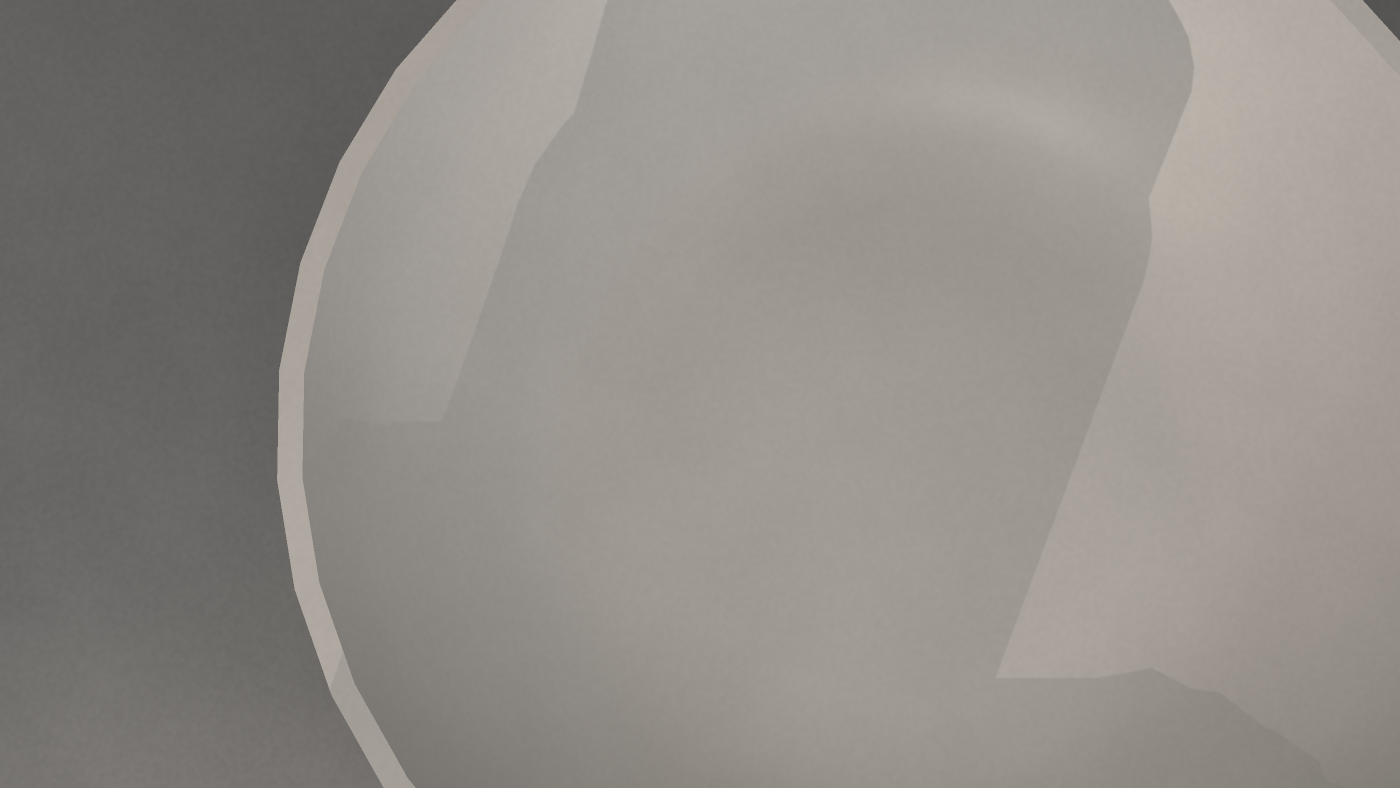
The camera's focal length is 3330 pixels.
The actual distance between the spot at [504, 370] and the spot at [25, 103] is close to 7.3 cm.
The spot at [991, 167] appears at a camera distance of 42.6 cm.
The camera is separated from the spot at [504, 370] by 41.7 cm.
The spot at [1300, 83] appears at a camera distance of 41.1 cm.
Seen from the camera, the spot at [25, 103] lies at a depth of 43.2 cm.
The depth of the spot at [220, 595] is 42.1 cm.
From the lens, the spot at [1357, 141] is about 40.9 cm away.
